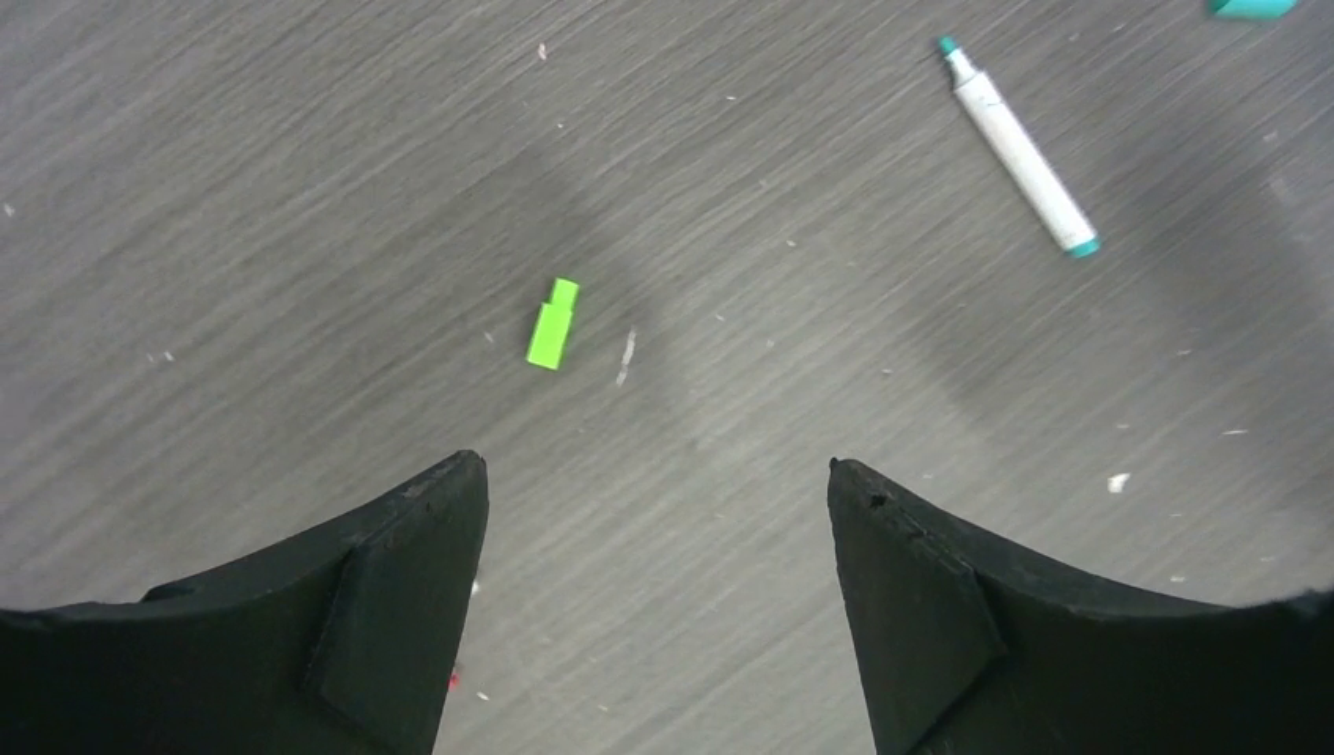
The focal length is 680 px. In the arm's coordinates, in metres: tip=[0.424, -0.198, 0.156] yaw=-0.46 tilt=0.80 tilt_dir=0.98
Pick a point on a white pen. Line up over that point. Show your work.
White pen: pixel (974, 90)
Going straight down, the gripper lands at: (620, 397)
Offset right in the image ≈ 0.146 m
Offset up in the image ≈ 0.126 m
Image right, in the arm's axes = (cos(yaw), sin(yaw)) = (cos(-0.46), sin(-0.46)) = (0.896, -0.444)
Image up, in the arm's axes = (-sin(yaw), cos(yaw)) = (0.444, 0.896)
Move = offset right · image right + offset up · image up = 0.146 · (0.896, -0.444) + 0.126 · (0.444, 0.896) = (0.187, 0.048) m
Target = tip + move = (0.424, -0.198) + (0.187, 0.048) = (0.611, -0.150) m
Distance to move = √(0.187² + 0.048²) = 0.193 m
Lined up already (within 0.02 m)? 0.193 ≥ 0.02, so no
